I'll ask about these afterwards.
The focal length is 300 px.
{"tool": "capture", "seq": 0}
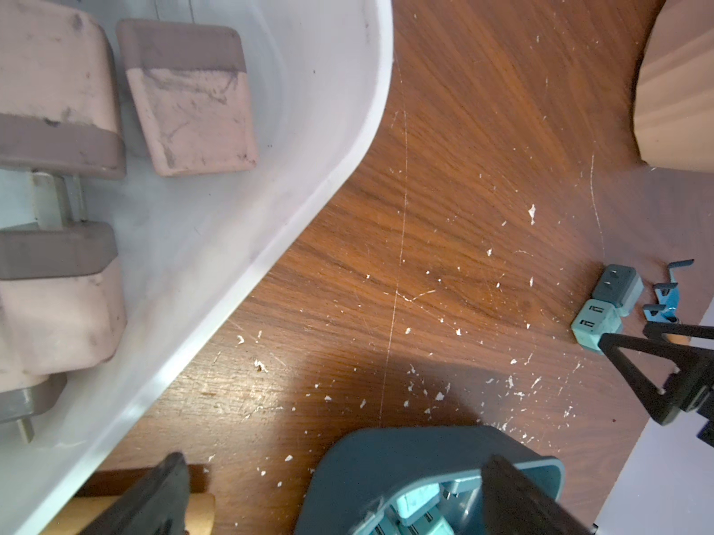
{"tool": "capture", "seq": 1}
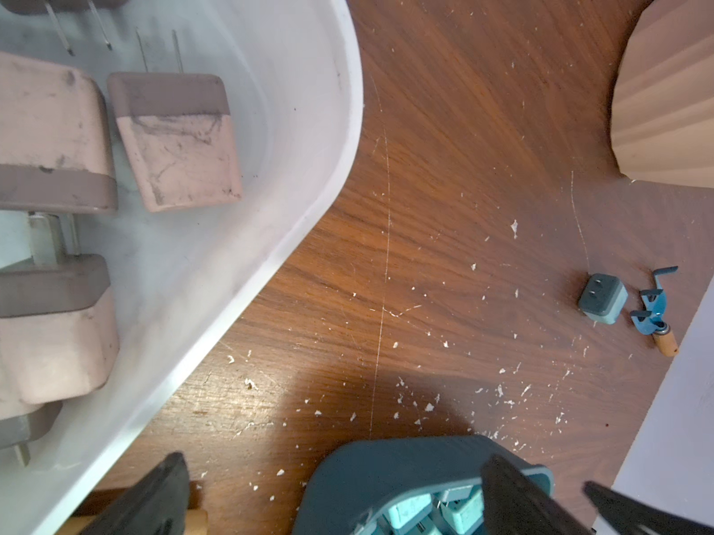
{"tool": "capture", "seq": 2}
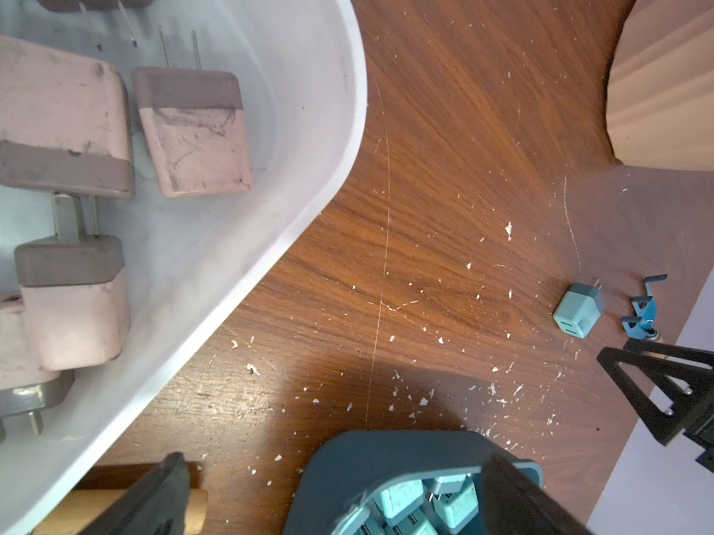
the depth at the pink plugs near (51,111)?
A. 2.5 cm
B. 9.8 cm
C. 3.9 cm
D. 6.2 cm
B
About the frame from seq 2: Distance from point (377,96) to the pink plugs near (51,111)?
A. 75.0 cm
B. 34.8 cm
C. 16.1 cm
C
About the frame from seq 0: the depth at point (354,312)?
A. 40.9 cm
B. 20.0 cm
B
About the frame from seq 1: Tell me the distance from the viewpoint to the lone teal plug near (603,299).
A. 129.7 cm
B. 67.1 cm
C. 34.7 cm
C
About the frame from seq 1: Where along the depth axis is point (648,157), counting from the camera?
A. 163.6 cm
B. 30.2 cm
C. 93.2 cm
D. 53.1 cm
B
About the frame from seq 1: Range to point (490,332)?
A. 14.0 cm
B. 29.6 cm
B
